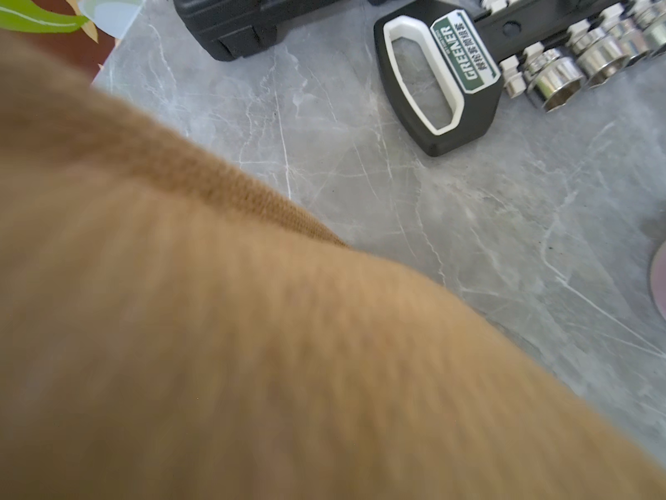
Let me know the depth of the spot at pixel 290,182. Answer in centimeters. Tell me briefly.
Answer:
The camera sees the spot at pixel 290,182 at a depth of 26.4 centimeters.
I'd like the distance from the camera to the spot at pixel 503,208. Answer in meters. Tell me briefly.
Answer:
From the lens, the spot at pixel 503,208 is about 0.225 meters away.
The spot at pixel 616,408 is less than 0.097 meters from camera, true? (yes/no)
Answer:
No.
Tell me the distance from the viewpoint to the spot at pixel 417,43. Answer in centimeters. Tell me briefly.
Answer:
The estimated depth of the spot at pixel 417,43 from the camera is 24.6 centimeters.
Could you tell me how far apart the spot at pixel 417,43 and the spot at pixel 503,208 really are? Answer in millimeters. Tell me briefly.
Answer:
Between the spot at pixel 417,43 and the spot at pixel 503,208, the distance is 155 millimeters.
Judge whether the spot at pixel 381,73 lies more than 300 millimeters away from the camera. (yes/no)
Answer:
No.
